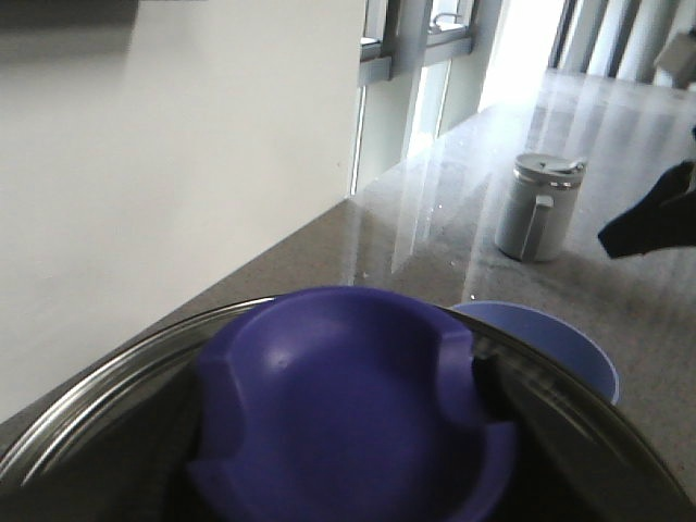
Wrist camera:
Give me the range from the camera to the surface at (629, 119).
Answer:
146.5 cm or so.
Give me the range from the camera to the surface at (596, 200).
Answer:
90.5 cm or so.
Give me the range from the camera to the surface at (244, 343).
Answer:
10.3 cm or so.
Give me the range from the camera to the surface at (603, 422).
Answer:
15.6 cm or so.
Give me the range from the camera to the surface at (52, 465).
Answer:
6.9 cm or so.
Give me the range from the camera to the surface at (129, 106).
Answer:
41.6 cm or so.
